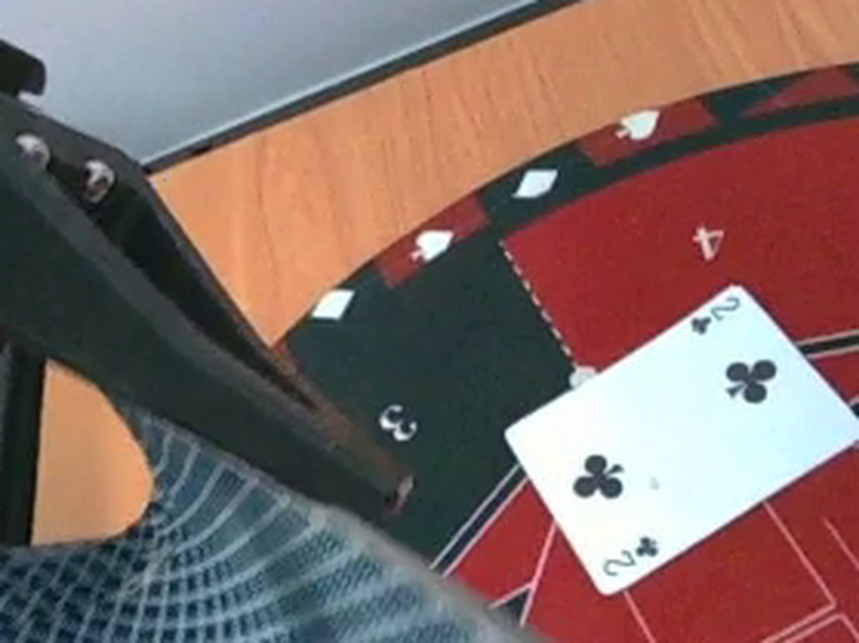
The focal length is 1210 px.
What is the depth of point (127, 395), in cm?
14.1
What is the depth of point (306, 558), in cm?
12.3
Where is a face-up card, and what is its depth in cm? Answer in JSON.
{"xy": [712, 416], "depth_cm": 34.6}
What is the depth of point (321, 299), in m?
0.44
